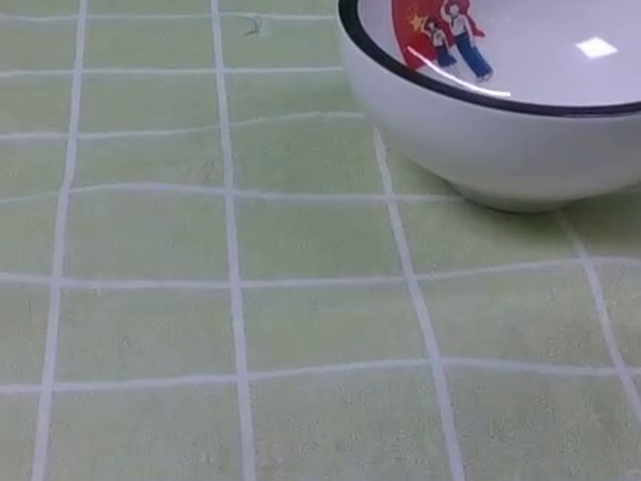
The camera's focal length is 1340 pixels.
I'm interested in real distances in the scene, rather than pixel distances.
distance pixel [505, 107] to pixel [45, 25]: 0.202 m
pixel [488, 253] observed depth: 0.372 m
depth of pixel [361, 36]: 0.364 m
